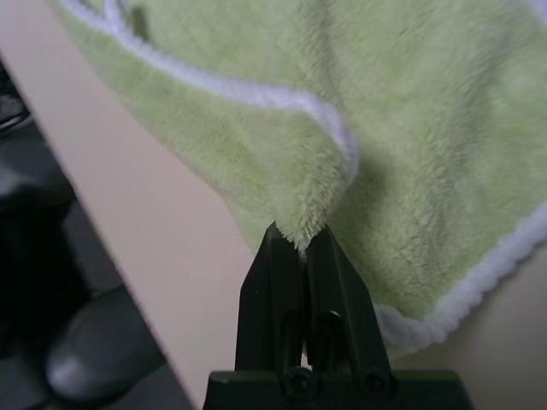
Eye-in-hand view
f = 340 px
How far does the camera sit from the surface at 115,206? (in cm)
Depth: 23.5 cm.

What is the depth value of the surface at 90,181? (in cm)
About 24.5 cm from the camera.

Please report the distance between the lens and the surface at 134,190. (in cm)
I'd estimate 22.9 cm.

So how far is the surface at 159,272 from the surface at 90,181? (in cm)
I get 9.0 cm.

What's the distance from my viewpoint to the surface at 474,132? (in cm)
That's 13.5 cm.

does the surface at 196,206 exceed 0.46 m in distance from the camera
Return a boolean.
False

